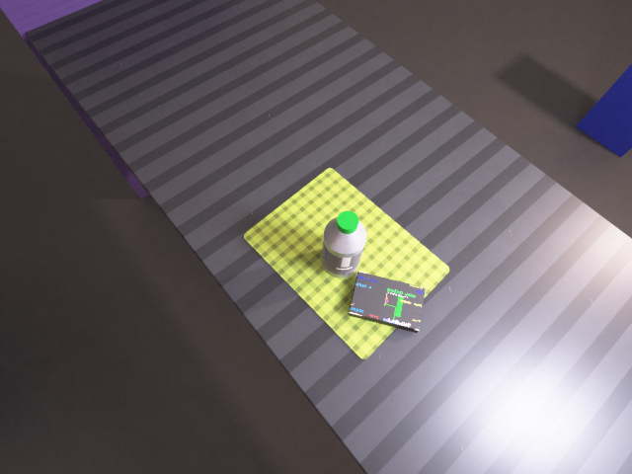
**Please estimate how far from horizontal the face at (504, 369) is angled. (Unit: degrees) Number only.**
0

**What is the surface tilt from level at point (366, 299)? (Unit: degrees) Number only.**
0

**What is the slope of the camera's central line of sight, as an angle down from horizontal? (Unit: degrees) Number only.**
64

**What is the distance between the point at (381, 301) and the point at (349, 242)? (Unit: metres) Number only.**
0.13

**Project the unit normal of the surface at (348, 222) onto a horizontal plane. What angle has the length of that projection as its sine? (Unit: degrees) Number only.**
0

